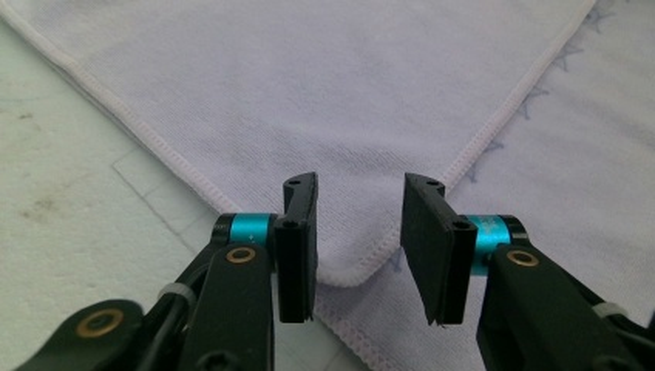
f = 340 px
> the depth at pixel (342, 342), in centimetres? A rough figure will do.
approx. 11 cm
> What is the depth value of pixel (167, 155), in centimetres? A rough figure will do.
approx. 14 cm
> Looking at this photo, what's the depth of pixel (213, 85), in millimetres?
approx. 165 mm
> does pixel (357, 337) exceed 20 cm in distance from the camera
no
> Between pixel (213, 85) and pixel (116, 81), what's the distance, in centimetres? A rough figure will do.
approx. 5 cm
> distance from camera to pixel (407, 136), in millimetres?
approx. 155 mm
